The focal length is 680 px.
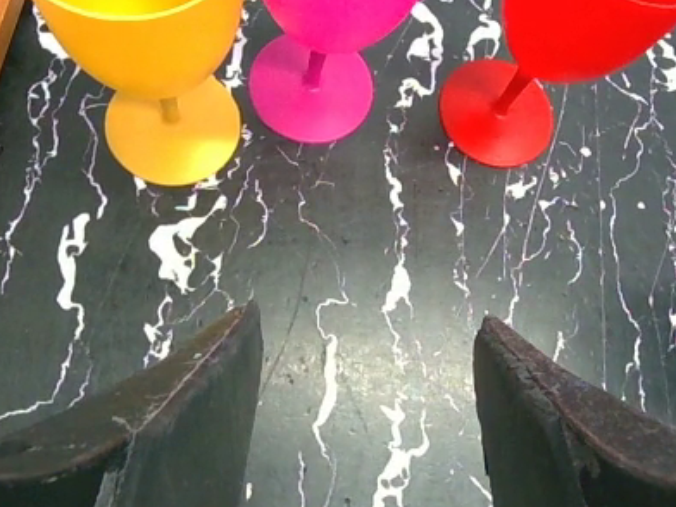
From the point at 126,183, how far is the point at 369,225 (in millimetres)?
137

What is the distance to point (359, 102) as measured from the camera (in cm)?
40.8

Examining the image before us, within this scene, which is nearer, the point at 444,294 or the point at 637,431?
the point at 637,431

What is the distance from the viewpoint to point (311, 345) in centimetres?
36.9

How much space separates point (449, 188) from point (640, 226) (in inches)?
4.94

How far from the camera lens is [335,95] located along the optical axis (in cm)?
40.6

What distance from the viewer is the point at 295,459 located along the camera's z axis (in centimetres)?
35.3

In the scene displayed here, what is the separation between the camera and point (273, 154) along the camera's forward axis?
39.4cm

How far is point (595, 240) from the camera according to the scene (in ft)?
1.34

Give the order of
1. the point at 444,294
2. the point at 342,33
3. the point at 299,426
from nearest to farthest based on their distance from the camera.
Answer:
the point at 342,33 < the point at 299,426 < the point at 444,294

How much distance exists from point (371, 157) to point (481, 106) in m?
0.08

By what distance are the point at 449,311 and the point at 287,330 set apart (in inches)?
3.63

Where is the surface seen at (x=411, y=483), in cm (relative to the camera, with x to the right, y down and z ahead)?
(3.9, 12.2, 35.7)

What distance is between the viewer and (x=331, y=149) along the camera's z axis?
0.40m

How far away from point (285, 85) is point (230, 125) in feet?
0.14

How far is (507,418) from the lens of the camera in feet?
0.35

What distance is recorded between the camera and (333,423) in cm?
36.0

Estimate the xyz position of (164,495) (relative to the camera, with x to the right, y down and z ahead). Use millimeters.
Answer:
(-21, 30, 84)

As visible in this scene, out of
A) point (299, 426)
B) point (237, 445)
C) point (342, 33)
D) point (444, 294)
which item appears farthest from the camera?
point (444, 294)

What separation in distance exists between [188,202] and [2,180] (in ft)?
0.32

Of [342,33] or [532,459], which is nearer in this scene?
[532,459]

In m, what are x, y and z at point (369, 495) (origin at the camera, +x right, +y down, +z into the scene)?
(0.017, 0.126, 0.353)

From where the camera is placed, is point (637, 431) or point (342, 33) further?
point (342, 33)
